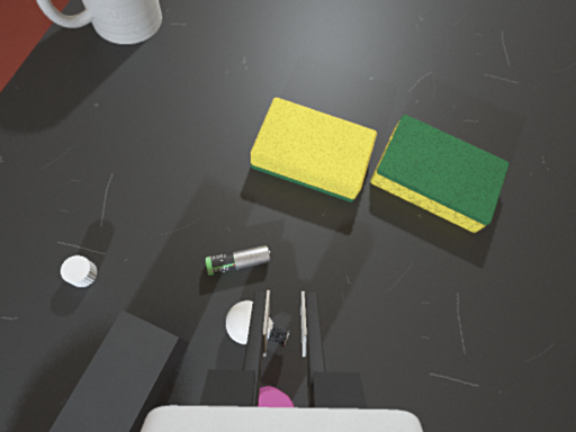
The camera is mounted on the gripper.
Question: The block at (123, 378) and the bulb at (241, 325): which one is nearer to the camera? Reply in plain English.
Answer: the block

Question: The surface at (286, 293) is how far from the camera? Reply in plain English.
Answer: 32.7 centimetres or so.

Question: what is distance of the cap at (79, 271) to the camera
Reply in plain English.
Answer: 30.2 centimetres from the camera.

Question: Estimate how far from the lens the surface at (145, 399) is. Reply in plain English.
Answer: I'd say 24.4 centimetres.

